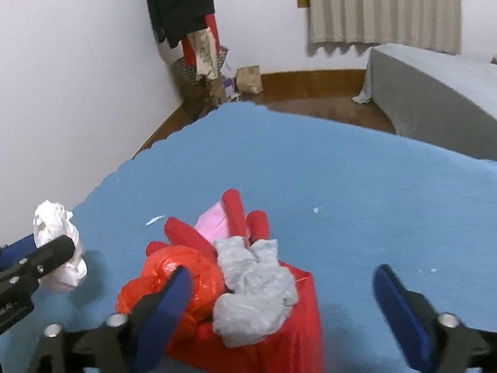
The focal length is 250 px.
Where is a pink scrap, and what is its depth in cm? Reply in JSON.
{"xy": [211, 227], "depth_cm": 19.2}
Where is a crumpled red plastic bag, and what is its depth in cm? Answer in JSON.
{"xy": [204, 276], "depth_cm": 13.6}
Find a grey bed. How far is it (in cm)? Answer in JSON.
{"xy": [468, 112], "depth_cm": 69.8}
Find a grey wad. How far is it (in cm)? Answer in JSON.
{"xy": [255, 299], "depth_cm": 12.9}
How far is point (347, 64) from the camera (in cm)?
207.2
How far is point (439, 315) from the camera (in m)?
0.066
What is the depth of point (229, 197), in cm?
19.6
